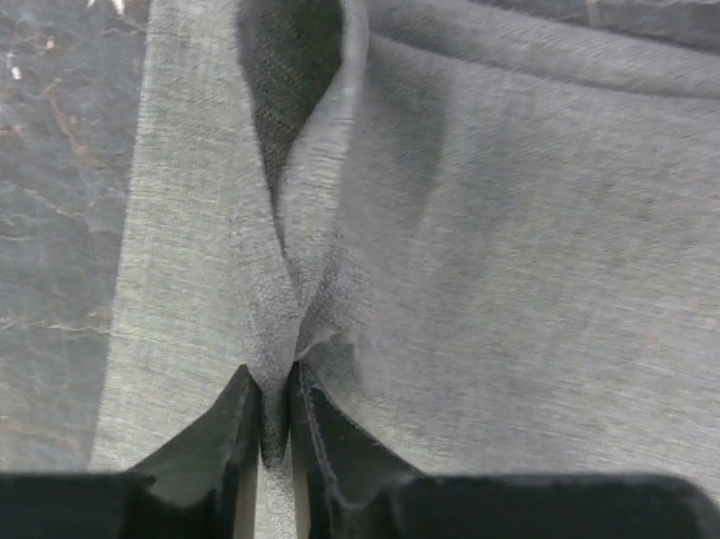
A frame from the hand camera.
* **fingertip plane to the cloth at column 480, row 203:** 3.9 cm
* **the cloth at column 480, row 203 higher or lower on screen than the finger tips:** Higher
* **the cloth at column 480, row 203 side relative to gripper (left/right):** Right
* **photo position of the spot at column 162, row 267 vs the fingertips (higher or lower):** Higher
